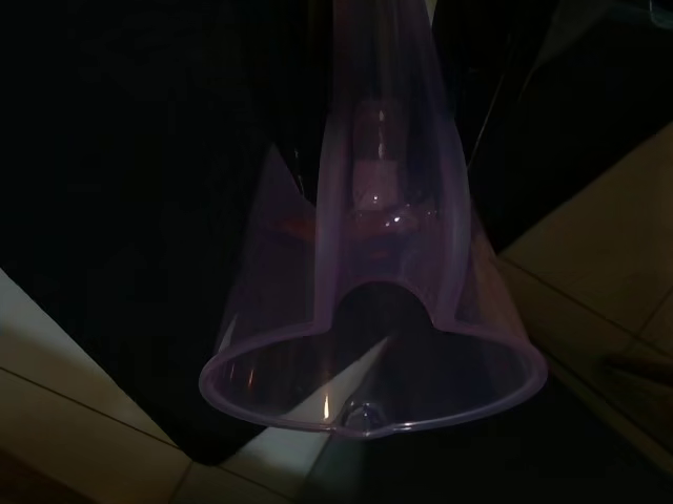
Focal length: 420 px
The estimated depth of pixel x=399, y=112 from the camera is 7.9 cm.
The estimated depth of pixel x=634, y=307 from the camera is 77.7 cm.
The estimated depth of pixel x=129, y=489 from the camera is 80.8 cm.
